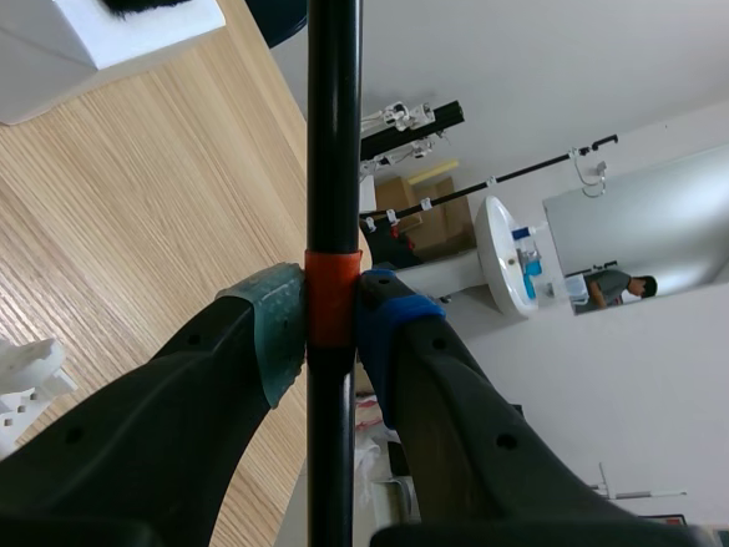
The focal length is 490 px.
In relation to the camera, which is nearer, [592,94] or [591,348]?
[592,94]

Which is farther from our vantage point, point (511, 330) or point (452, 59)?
point (511, 330)

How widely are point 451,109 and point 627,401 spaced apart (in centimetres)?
149.9

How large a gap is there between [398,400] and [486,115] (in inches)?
84.75

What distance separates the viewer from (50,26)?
234mm

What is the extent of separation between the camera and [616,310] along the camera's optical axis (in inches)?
87.24

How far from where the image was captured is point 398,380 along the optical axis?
9.7 cm

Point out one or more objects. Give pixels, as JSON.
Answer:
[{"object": "orange band", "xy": [327, 288]}]

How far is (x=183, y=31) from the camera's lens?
31.0 centimetres

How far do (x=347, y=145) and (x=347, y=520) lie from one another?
92 millimetres

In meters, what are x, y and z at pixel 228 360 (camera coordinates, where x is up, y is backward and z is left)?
(-0.016, -0.087, 0.024)

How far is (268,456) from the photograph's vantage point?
40.8cm

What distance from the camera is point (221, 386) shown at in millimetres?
85

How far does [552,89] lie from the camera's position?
1.953 meters

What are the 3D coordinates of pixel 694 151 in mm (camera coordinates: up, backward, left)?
(563, -2181, -1521)

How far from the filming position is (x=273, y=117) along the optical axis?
559 mm

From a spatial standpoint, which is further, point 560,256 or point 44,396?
point 560,256

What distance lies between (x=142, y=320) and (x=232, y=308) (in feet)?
0.866
